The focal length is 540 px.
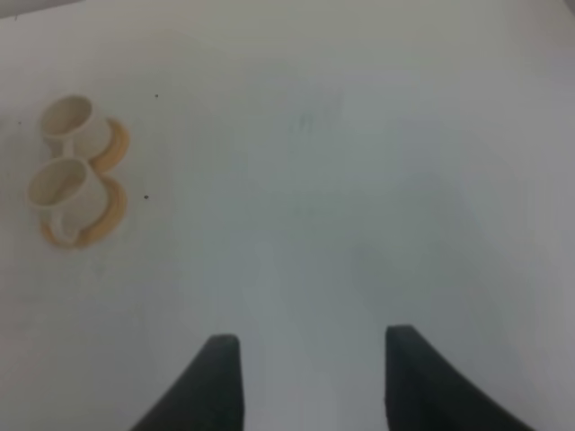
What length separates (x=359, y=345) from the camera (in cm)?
38.5

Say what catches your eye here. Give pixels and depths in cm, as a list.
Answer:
- cups (62, 148): 49.2 cm

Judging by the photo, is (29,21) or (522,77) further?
(29,21)

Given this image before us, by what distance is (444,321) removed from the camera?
1.264 ft

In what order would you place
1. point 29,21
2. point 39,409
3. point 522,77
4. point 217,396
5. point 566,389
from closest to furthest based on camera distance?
point 217,396
point 566,389
point 39,409
point 522,77
point 29,21

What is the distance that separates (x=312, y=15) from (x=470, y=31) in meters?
0.174

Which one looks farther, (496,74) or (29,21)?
(29,21)

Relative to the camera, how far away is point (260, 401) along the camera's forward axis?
14.69 inches

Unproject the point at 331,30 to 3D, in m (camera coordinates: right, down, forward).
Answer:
(0.051, -0.206, 0.596)

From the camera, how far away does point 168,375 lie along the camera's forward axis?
0.396 m

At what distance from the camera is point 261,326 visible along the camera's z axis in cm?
40.6

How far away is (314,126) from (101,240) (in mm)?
221

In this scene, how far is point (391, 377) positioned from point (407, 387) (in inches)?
0.52

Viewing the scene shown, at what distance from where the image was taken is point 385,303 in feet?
1.313

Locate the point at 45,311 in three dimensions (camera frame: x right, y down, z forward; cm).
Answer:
(-19.5, 7.5, 44.5)

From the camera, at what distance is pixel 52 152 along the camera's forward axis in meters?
0.507

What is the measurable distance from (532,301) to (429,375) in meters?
0.329

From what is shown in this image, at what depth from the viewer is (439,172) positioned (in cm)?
46.1
